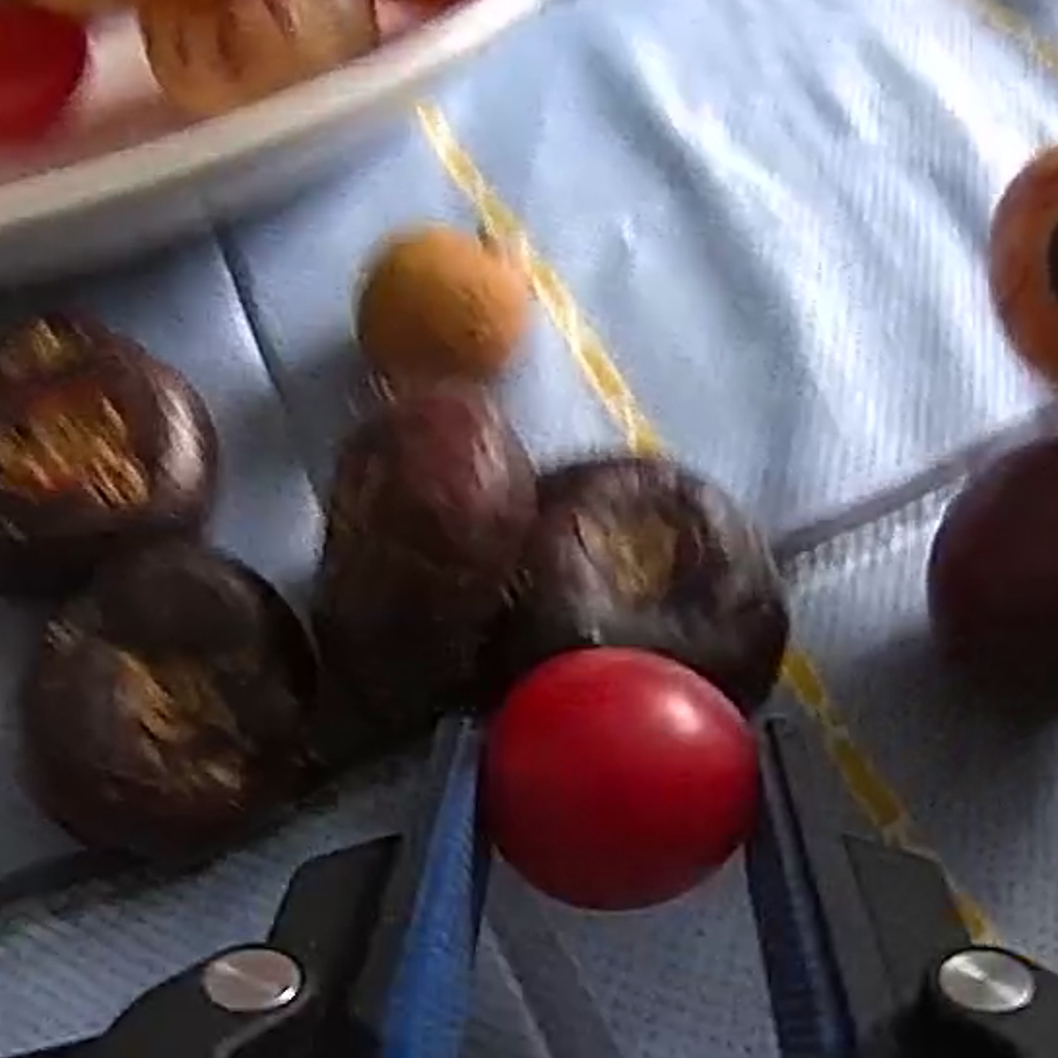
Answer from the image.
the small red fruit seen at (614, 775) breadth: 0.027 meters.
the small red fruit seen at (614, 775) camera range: 0.110 meters.
